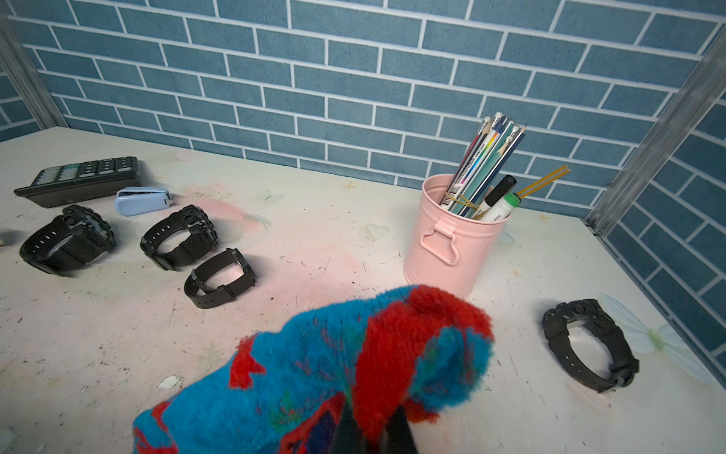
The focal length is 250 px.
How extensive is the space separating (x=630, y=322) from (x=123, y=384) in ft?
1.83

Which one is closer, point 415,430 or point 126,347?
point 415,430

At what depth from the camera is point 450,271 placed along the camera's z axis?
0.28 meters

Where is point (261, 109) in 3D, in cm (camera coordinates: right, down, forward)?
(-21.1, -23.5, 51.1)

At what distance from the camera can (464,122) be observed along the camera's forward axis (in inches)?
18.72

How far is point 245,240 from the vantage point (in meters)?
0.36

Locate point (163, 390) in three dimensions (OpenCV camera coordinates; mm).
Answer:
(-169, 120, 211)

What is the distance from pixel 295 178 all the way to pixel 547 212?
0.51 metres

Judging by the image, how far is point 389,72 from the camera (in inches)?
17.53

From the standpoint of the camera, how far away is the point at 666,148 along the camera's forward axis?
0.43 m

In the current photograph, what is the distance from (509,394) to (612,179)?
19.66 inches

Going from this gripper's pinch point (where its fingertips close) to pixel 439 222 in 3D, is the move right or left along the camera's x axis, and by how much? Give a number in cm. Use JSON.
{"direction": "right", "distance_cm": 7.4}

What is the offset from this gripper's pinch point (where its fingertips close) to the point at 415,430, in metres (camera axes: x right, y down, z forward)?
(0.039, 0.099, 0.115)

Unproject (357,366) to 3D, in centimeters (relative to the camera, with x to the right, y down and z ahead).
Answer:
(-0.3, 3.8, 8.1)

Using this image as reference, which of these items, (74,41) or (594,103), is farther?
(74,41)

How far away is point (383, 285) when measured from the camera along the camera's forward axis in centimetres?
32.5

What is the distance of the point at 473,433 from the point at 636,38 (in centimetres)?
55.6

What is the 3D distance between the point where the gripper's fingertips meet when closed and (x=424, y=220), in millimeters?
204

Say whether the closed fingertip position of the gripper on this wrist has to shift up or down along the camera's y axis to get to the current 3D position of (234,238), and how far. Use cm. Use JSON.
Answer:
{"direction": "up", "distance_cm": 4.7}

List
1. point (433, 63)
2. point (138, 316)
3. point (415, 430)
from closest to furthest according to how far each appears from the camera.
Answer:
point (415, 430)
point (138, 316)
point (433, 63)

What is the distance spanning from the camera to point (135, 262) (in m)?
0.30

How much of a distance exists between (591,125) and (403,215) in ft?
1.21

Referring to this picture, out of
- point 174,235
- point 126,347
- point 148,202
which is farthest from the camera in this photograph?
point 148,202

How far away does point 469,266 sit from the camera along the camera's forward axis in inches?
11.01

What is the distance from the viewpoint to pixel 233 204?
41.6 cm

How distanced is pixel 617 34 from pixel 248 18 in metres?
0.58

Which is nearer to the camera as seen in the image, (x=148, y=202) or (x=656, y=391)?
(x=656, y=391)
